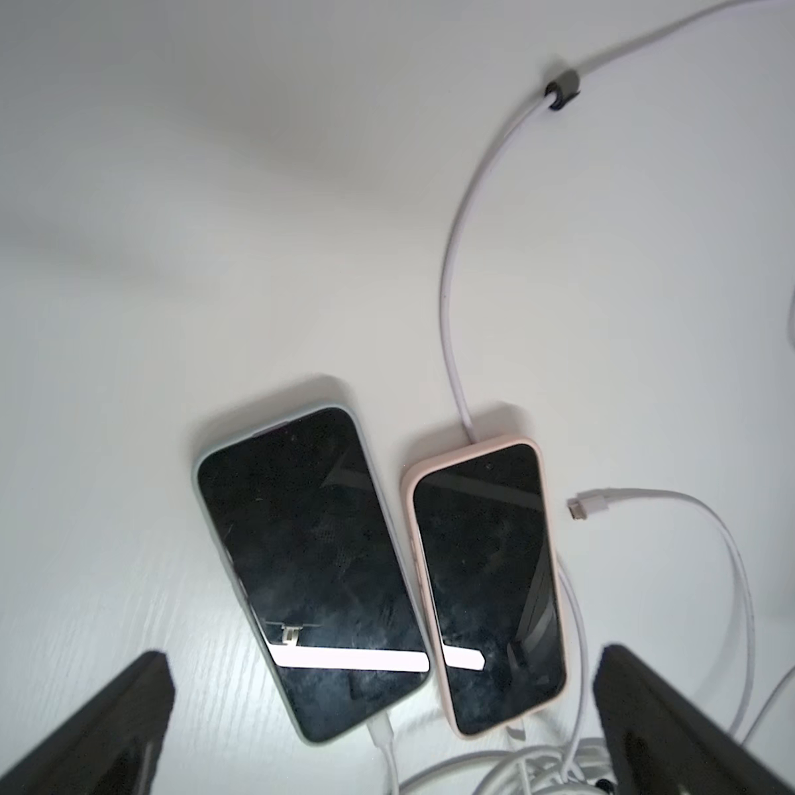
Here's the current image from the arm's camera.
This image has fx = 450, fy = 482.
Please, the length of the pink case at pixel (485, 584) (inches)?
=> 6.1in
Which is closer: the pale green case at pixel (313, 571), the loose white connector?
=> the pale green case
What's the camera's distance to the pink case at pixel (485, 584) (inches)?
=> 9.3in
